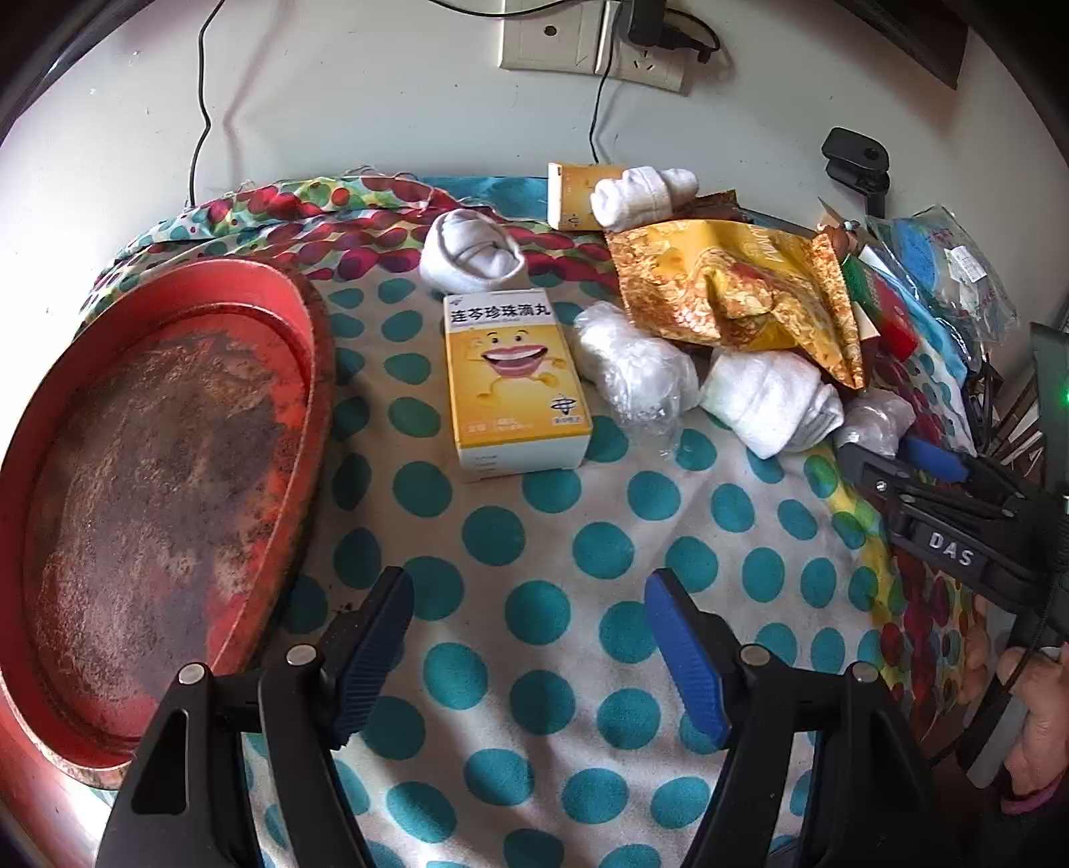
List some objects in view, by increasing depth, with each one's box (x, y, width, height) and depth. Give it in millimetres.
1. gold snack bag: [607, 220, 257, 169], 153 mm
2. yellow medicine box: [444, 289, 147, 188], 154 mm
3. white rolled sock: [700, 351, 122, 108], 157 mm
4. clear plastic bag: [572, 302, 127, 155], 160 mm
5. white rolled sock: [419, 209, 111, 85], 193 mm
6. white rolled sock: [591, 166, 107, 66], 207 mm

